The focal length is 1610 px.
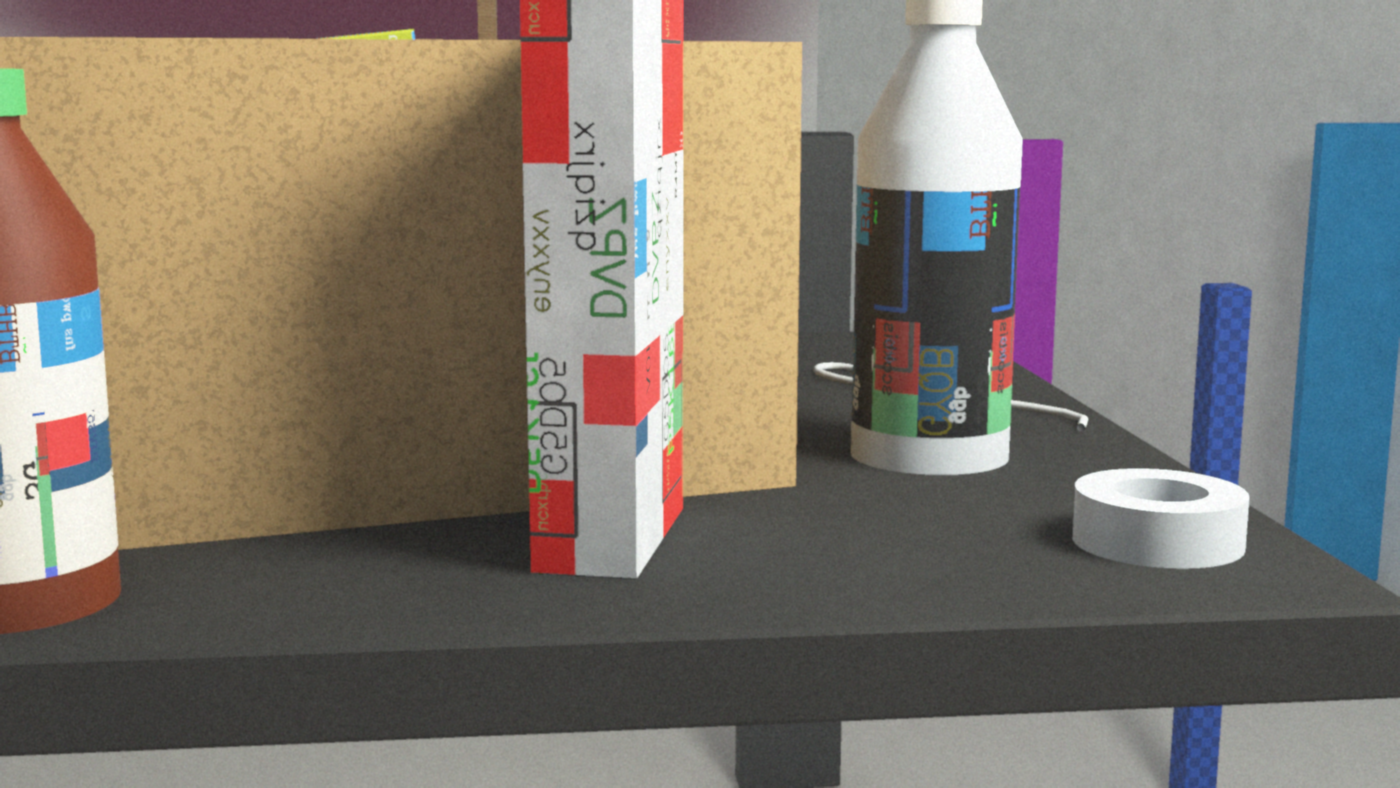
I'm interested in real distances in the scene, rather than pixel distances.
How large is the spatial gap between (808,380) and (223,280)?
370mm

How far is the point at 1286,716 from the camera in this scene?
2605mm

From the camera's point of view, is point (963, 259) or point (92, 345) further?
point (963, 259)

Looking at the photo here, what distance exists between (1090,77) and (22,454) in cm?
388.1

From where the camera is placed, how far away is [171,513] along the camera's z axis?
1.812 ft

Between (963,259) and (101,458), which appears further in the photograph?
(963,259)

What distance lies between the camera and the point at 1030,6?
429.4 centimetres

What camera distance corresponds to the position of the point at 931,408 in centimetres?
64.5

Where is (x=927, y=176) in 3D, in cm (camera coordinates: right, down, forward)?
(8.8, -8.5, 62.7)

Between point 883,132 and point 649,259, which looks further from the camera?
point 883,132

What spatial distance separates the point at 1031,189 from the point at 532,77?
2802mm

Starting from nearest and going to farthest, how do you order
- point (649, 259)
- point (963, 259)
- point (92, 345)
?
point (92, 345), point (649, 259), point (963, 259)

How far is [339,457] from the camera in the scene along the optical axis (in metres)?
0.568

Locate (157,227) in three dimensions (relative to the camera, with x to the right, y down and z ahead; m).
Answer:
(-0.179, -0.055, 0.533)

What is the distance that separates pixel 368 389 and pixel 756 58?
0.185m

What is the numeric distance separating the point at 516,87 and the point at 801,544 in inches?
7.39

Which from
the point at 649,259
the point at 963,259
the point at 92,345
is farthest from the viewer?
the point at 963,259

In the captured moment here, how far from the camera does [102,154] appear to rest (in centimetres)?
52.3

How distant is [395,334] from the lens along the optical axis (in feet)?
1.860

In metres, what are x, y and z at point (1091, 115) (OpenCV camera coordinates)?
(0.989, -0.703, 4.076)

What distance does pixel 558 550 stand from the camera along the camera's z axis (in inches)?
20.45

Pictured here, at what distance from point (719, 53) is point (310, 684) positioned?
0.271m

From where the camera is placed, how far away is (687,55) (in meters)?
0.584
